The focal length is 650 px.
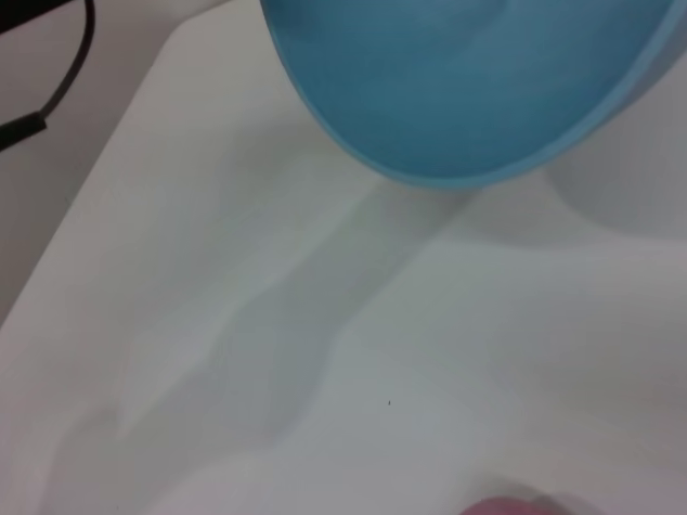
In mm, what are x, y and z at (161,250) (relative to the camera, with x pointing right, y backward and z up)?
(-133, -482, 5)

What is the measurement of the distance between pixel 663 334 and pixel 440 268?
99 millimetres

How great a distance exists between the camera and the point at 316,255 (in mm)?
357

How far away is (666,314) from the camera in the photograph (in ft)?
0.72

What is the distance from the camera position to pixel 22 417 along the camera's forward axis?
0.51 m

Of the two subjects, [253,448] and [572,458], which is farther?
[253,448]

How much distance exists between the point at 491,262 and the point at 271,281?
143 mm

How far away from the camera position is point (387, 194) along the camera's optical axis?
0.34m

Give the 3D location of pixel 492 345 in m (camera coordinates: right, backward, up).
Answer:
(0.058, -0.257, -0.034)

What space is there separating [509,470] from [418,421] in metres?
0.04

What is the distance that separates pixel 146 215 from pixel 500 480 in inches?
15.08

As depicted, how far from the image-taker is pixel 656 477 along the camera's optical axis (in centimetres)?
20.4

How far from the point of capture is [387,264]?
1.037 feet

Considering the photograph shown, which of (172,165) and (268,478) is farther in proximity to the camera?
(172,165)

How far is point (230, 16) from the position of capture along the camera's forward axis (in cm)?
61.8

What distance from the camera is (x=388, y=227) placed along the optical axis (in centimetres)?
32.8

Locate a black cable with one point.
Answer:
(64, 87)

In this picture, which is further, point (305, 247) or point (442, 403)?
point (305, 247)
